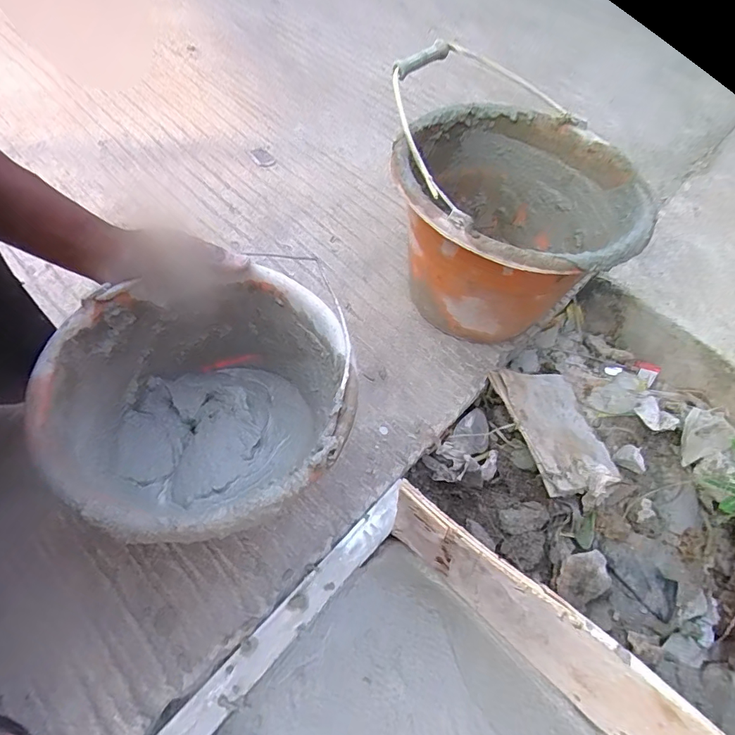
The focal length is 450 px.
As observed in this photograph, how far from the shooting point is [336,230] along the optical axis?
2.292ft

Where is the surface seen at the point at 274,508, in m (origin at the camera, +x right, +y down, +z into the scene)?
(-0.063, 0.097, 0.307)

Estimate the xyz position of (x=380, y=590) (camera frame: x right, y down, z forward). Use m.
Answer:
(0.012, 0.207, 0.417)

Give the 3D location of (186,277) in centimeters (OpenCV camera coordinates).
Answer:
(-16.1, -8.0, 40.1)

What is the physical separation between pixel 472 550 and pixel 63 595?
36.1 cm

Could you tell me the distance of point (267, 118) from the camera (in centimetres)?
84.0

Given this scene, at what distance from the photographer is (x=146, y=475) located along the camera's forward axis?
39.4 centimetres

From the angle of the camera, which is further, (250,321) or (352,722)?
(250,321)

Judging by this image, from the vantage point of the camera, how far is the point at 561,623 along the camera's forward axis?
0.970 feet

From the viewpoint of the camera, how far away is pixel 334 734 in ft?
1.177

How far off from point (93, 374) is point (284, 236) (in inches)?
14.55

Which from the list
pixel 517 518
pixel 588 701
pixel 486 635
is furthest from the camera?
pixel 517 518

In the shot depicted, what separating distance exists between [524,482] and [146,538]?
41.7cm

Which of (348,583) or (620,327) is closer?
(348,583)

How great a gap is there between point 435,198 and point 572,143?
279 millimetres

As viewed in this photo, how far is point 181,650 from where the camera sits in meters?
0.384

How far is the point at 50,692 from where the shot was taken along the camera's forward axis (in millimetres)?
361

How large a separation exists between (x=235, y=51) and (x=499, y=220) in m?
0.767

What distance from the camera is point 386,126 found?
0.864 meters

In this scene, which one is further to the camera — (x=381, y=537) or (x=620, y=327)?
(x=620, y=327)

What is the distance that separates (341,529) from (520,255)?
0.318 m

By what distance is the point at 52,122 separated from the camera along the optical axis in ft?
2.520

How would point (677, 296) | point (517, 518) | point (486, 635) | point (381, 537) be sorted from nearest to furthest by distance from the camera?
point (486, 635)
point (381, 537)
point (517, 518)
point (677, 296)
